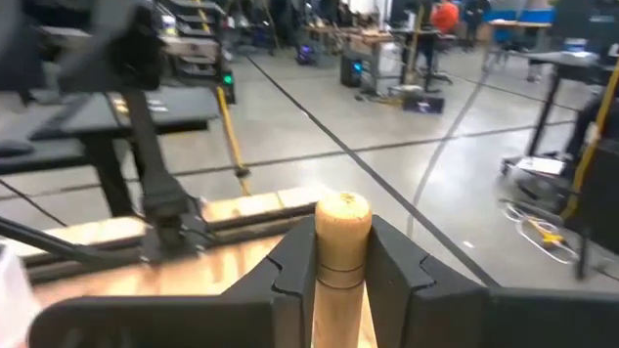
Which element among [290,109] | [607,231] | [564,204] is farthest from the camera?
[290,109]

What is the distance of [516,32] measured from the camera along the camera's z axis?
5962 mm

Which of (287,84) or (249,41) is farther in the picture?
(249,41)

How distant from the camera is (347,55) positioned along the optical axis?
5.497 m

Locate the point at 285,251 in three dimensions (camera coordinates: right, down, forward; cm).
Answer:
(-0.6, 1.9, 7.6)

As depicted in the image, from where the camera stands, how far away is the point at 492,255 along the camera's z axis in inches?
74.34

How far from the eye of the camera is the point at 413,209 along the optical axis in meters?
2.340

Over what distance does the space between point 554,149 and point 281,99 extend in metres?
3.555

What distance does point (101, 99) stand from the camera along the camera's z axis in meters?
1.191

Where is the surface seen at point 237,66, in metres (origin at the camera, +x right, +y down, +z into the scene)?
(-1.618, -2.398, 7.073)

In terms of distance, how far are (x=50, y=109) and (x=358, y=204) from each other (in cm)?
163.9

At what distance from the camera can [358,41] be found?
17.884 feet

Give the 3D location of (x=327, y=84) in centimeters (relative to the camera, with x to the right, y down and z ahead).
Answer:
(32.2, -162.9, 577.7)

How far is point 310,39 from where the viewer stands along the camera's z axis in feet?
23.259

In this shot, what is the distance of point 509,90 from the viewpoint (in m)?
5.216

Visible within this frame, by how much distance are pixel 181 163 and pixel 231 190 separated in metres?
0.765

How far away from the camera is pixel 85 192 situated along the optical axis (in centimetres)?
252.3

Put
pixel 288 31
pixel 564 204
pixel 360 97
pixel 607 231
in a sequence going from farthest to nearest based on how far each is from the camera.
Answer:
pixel 288 31
pixel 360 97
pixel 564 204
pixel 607 231

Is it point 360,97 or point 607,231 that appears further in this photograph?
point 360,97

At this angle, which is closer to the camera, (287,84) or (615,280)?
(615,280)

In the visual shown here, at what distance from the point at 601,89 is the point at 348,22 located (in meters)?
4.658

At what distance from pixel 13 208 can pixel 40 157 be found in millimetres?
1818

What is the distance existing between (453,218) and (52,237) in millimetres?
2238
